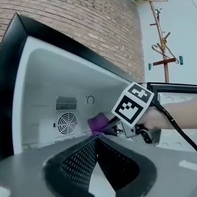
**Quick one: point (39, 43) or the cloth located at (98, 123), which is farther out from the camera?**
cloth located at (98, 123)

**point (126, 116) or point (137, 153) nearer to camera**
point (137, 153)

**Looking at this photo, is point (72, 29) or point (30, 36) farther from where the picture was taken?**
point (72, 29)

**depth of point (128, 110)
In centimeters, please. Number only.**
19.8

**Point (111, 51) is how far from the camera? In centimeters, please. Number only.**
101.8

**Work out how far point (39, 43) is from the cloth located at (98, 123). In centimeters, please. Number only.**
30.6

**How far apart, point to point, are point (30, 36) and point (128, 110)? In centimeters, please. Number only.**
20.4

